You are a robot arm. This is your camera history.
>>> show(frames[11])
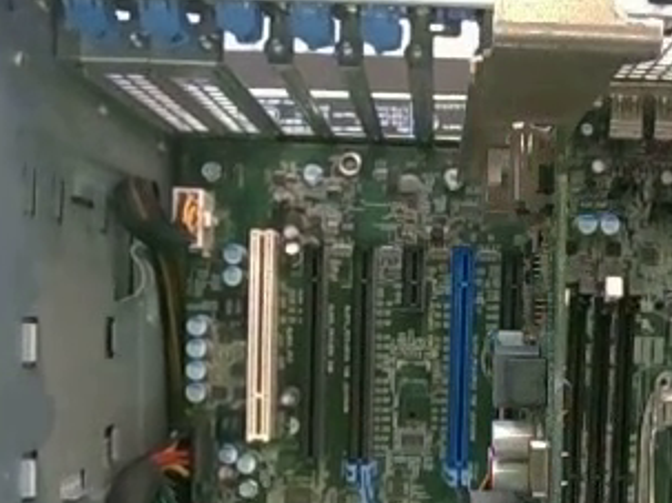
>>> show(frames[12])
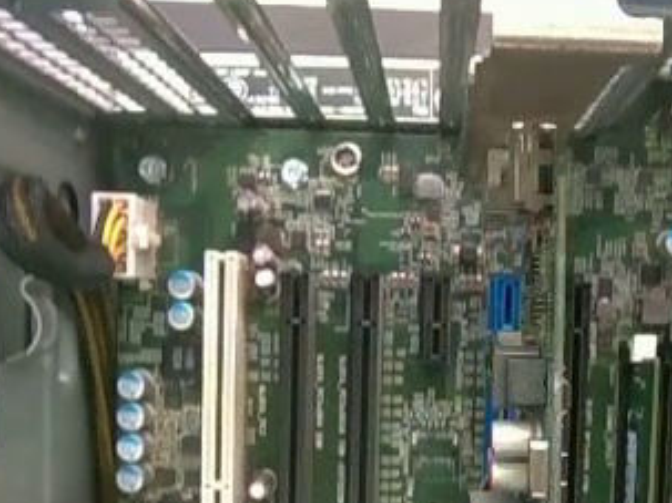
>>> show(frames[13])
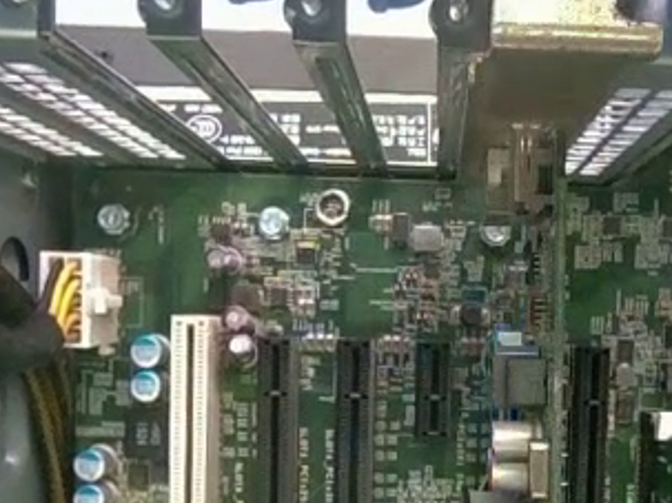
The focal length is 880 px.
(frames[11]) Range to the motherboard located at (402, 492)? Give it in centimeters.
Maybe 35.9 centimeters.

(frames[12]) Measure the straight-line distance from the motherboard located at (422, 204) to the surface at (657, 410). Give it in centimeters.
The distance is about 9.4 centimeters.

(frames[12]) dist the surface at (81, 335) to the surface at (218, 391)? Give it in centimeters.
Estimated: 4.3 centimeters.

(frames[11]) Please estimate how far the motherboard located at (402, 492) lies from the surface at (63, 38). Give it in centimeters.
Close to 21.0 centimeters.

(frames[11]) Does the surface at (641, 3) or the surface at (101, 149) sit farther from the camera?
My answer is the surface at (101, 149).

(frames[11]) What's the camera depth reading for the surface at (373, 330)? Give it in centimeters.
Depth: 36.7 centimeters.

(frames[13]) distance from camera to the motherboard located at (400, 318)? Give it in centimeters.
Estimated at 23.2 centimeters.

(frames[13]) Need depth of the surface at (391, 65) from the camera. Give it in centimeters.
About 14.4 centimeters.

